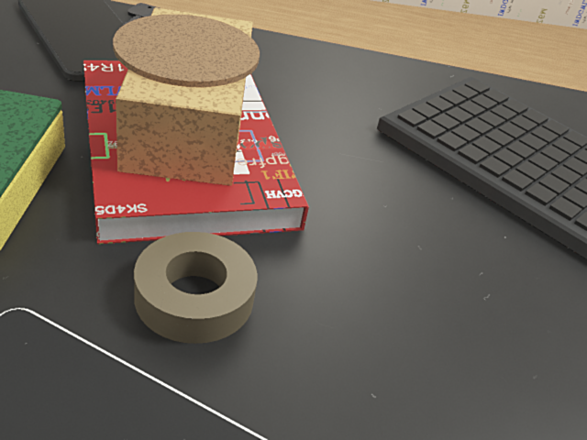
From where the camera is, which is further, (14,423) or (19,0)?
(19,0)

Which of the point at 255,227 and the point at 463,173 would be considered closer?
the point at 255,227

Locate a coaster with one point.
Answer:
[186,50]

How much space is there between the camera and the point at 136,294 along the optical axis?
34.3cm

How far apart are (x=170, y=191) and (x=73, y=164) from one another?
81mm

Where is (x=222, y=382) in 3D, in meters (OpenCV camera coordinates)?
(-0.034, 0.079, 0.324)

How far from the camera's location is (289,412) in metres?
0.317

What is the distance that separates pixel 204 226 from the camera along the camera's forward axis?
39.8cm

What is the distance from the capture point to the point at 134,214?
377 millimetres

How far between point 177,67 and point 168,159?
0.182 feet

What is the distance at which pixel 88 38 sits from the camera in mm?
551

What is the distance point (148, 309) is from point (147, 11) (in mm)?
376

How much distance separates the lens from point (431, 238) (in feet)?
1.418

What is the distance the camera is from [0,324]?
320 millimetres

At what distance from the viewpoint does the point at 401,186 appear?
1.548ft

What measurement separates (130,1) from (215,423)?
98.30 inches

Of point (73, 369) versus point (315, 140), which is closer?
point (73, 369)

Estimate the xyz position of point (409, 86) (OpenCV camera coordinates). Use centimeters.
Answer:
(10.2, -11.8, 59.0)
